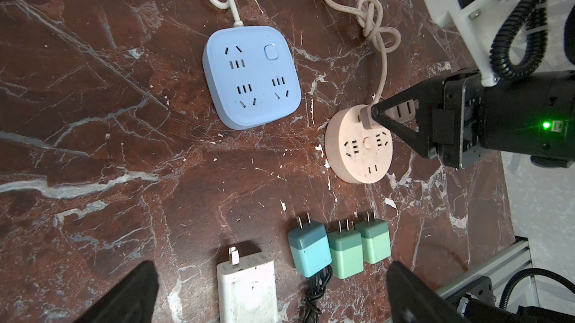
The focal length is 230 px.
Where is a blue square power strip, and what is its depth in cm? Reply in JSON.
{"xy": [247, 58], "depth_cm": 24.8}
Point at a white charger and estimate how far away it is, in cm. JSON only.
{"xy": [245, 276], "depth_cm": 22.3}
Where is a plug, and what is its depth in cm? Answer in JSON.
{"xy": [307, 238], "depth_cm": 26.3}
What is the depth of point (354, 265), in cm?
29.0
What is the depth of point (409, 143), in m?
0.230
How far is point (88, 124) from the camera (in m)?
0.207
